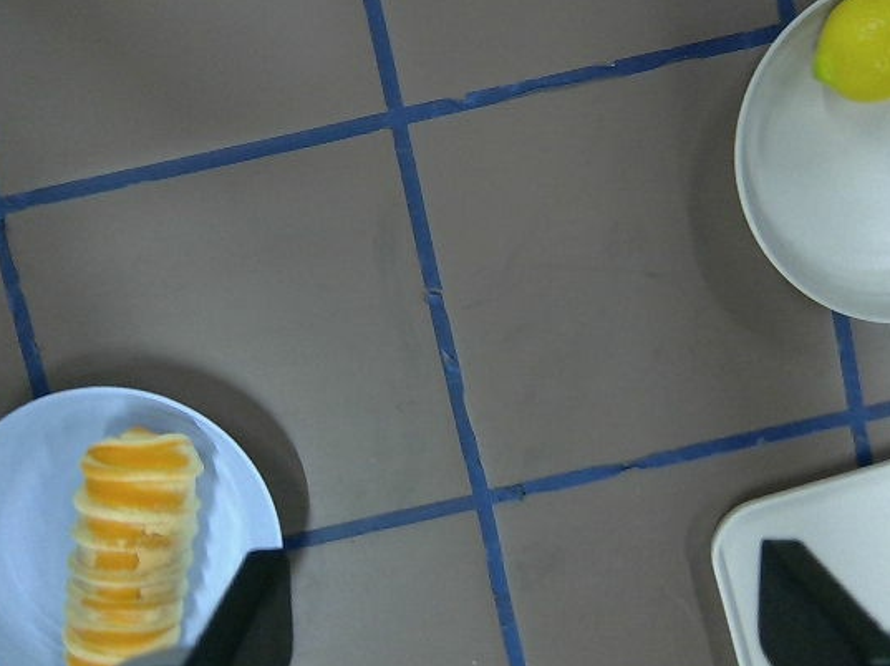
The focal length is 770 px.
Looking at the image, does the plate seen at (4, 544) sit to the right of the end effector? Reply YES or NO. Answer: NO
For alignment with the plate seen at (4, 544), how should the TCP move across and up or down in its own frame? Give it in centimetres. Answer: Move 28.9 centimetres left and 12.8 centimetres down.
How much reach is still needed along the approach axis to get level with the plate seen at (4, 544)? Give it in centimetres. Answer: 28.4 centimetres in the pointing direction.
